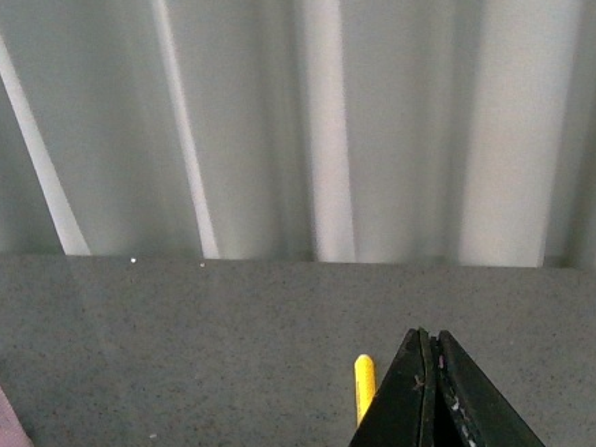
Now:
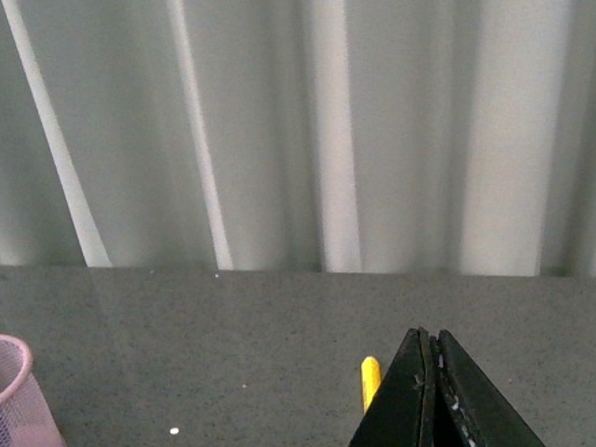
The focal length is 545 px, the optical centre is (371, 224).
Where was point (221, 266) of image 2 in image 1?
[207, 255]
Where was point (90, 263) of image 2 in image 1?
[68, 251]
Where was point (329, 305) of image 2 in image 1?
[321, 298]
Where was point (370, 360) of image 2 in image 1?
[364, 358]
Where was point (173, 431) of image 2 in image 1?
[152, 436]
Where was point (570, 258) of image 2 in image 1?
[575, 248]
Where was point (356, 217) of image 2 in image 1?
[350, 204]
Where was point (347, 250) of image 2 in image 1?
[340, 238]
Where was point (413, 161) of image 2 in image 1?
[411, 145]
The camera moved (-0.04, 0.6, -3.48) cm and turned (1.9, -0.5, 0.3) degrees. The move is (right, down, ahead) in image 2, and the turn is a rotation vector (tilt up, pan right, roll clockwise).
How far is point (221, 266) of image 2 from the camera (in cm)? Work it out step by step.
In image 1: (207, 255)
Lens distortion: small
With the camera's turn undone = (207, 255) rotated by (-1.9, 0.5, -0.3) degrees = (212, 274)
Shift in x = 212 - 221 = -9 px, too small to triangulate
Estimated depth ≈ 66.6 cm
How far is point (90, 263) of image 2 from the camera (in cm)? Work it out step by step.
In image 1: (68, 251)
Lens distortion: small
With the camera's turn undone = (68, 251) rotated by (-1.9, 0.5, -0.3) degrees = (74, 271)
Shift in x = 74 - 90 = -16 px
Pixels from centre = 74 - 371 = -297 px
Depth = (focal length · move right - pixels from centre · move ahead) / shift = (545 · (-0.04) - (-297) · (-3.48)) / (-16) = (-21.8 - 1033.56) / (-16) = -1055.36 / (-16) = 66.0 cm
